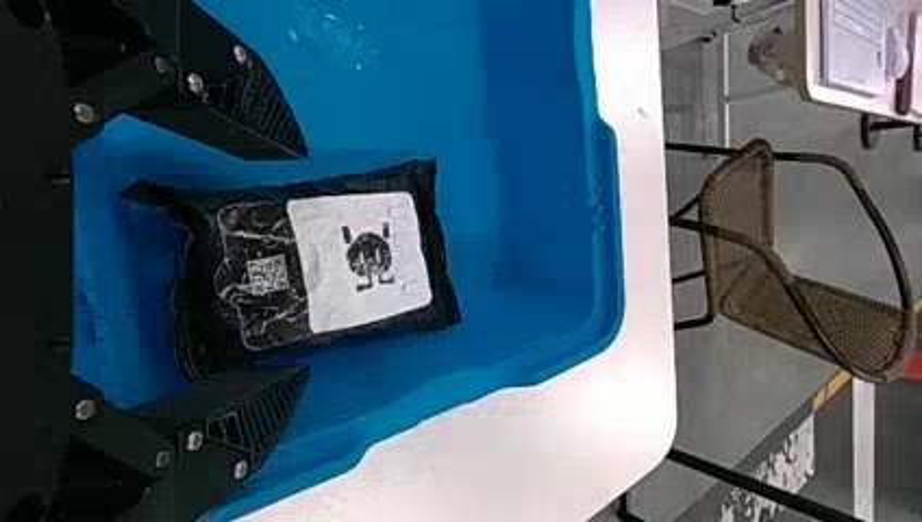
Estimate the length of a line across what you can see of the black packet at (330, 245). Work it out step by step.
Real size ≈ 11.4 cm
Endpoints: (178, 279), (437, 223)
Apparent size = sqrt((437 - 178)^2 + (279 - 223)^2) = 265 px
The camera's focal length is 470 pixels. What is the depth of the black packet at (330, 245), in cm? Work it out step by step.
Distance from the camera = focal length * real size / apparent size = 470 * 11.4 / 265 = 20.2 cm
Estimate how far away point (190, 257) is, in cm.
16.9
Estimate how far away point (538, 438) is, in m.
0.331
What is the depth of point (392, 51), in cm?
25.3
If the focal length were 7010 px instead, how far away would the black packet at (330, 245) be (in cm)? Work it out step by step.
Distance from the camera = focal length * real size / apparent size = 7010 * 11.4 / 265 = 301.6 cm
